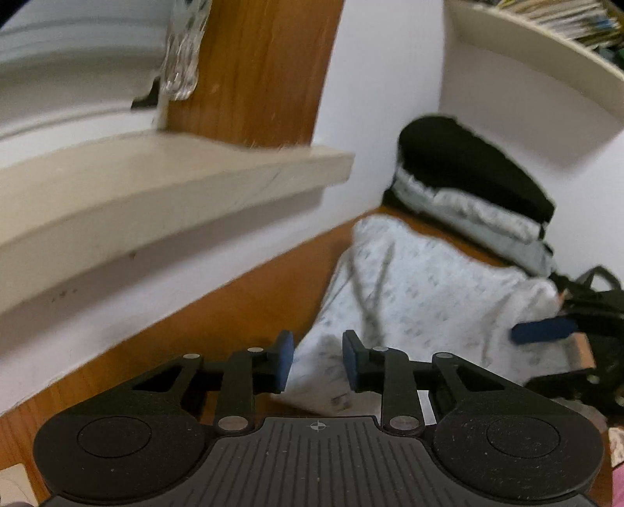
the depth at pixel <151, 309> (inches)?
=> That's 6.9 inches.
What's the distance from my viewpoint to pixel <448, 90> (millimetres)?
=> It's 592 millimetres away.
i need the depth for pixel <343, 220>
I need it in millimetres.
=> Roughly 401 millimetres.
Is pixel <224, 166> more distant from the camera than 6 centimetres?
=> Yes
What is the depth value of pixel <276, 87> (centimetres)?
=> I'd say 16.7 centimetres.
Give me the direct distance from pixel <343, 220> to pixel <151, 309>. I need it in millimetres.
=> ~287 millimetres
